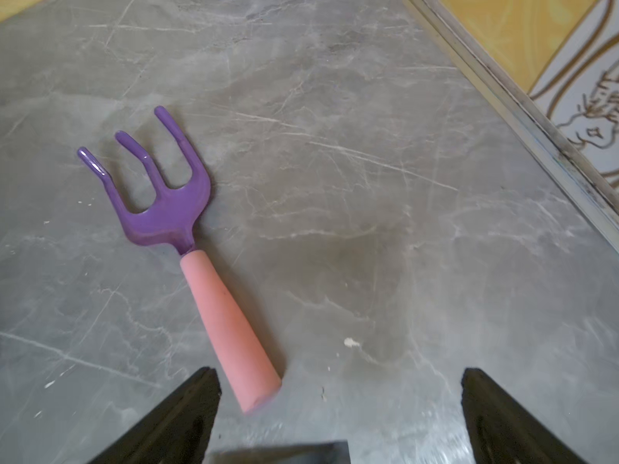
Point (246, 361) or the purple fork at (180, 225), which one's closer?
Point (246, 361) is in front.
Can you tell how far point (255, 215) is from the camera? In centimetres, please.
About 20.1 centimetres.
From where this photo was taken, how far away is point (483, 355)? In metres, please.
It's about 0.157 metres away.
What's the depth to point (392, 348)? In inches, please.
Approximately 6.5 inches.
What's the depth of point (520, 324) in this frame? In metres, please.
I'd say 0.158 metres.
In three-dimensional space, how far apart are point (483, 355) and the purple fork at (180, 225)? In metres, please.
0.222 metres
